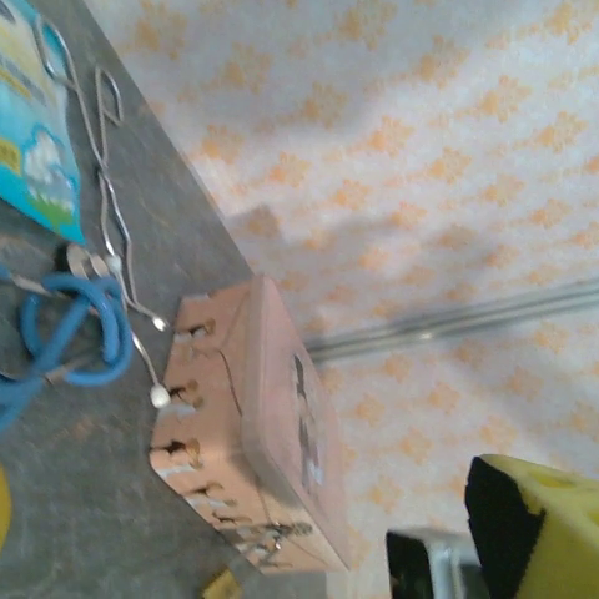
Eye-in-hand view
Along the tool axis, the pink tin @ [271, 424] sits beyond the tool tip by 19.7 cm.
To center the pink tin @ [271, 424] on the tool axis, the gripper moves 2.2 cm right and 15.1 cm down.
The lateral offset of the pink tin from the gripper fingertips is 2.2 cm right.
